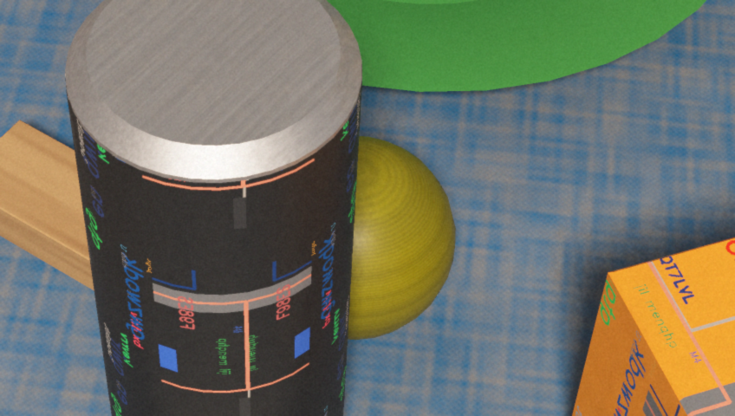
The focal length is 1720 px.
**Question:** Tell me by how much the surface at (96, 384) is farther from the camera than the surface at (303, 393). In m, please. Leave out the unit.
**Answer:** 0.063

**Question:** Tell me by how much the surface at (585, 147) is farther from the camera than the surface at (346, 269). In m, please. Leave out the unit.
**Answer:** 0.132

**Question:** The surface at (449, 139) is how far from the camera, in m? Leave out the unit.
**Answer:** 0.473

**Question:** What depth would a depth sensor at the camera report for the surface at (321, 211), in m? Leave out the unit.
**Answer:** 0.313

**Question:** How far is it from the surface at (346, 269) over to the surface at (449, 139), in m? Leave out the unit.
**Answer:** 0.138

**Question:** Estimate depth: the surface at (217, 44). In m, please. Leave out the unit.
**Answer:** 0.306

